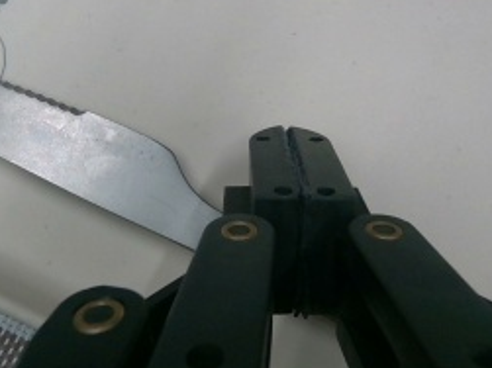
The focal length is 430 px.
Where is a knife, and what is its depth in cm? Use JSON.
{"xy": [81, 151], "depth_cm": 10.9}
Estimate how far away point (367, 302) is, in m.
0.07
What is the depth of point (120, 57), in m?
0.12
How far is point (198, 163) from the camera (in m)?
0.11
